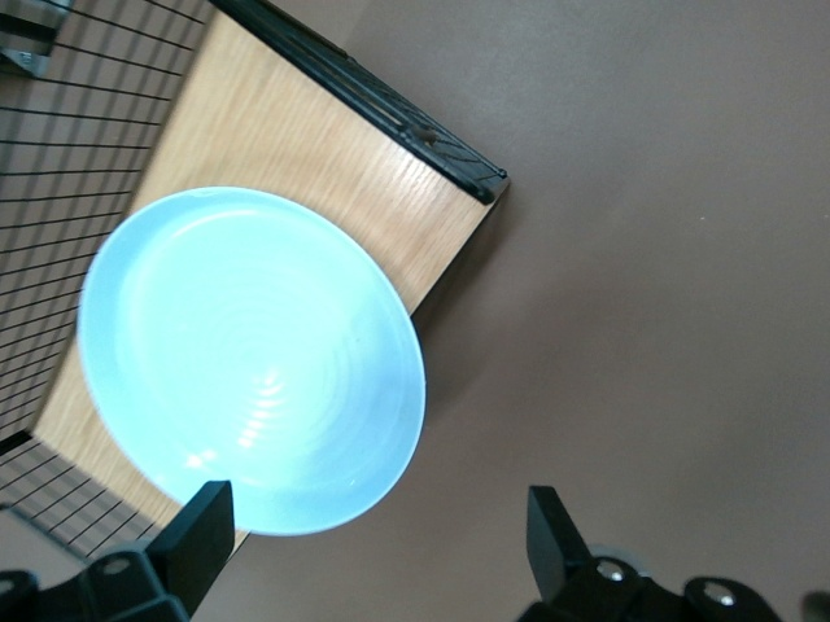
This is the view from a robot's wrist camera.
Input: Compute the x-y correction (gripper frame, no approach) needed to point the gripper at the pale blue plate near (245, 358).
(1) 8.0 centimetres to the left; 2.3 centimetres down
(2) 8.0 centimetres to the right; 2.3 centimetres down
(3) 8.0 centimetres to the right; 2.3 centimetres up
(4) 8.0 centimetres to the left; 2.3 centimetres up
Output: (4)
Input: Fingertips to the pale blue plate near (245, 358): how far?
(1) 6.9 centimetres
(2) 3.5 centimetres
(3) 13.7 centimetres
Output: (3)
